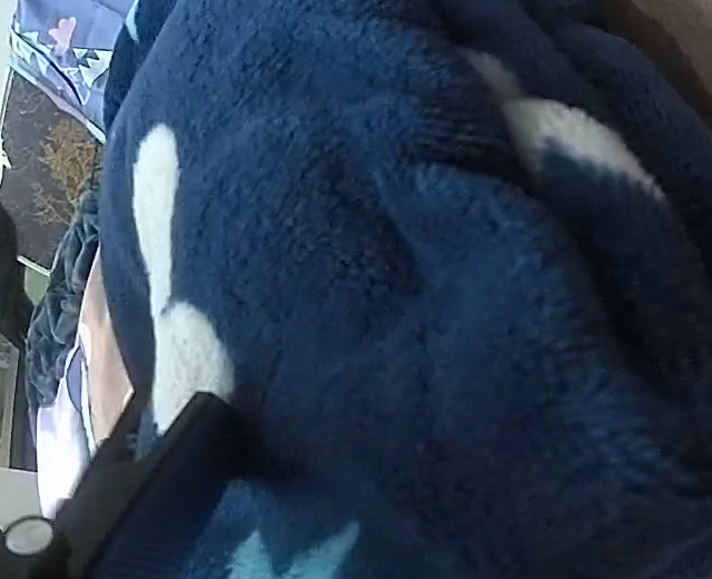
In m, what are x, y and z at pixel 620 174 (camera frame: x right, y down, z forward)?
(0.033, -0.014, 0.081)

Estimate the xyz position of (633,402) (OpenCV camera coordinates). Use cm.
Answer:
(3.0, 1.3, 6.9)

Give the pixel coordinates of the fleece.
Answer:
(437, 305)

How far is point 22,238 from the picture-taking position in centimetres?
150.6

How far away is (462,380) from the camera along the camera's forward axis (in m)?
0.080

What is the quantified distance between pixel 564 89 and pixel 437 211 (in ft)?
0.098

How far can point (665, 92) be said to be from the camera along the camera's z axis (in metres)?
0.096

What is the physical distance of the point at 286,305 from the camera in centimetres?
9.7

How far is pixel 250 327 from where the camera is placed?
0.334 feet

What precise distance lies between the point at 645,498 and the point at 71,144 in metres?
1.430

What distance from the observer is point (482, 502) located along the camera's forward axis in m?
0.078

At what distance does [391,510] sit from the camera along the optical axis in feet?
0.282

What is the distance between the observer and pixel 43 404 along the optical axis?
1.307m

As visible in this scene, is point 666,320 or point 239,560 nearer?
point 666,320

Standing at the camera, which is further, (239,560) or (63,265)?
(63,265)

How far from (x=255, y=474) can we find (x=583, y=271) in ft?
0.199

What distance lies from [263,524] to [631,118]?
86mm

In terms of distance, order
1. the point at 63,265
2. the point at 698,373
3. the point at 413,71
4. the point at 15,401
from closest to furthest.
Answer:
the point at 698,373 < the point at 413,71 < the point at 63,265 < the point at 15,401
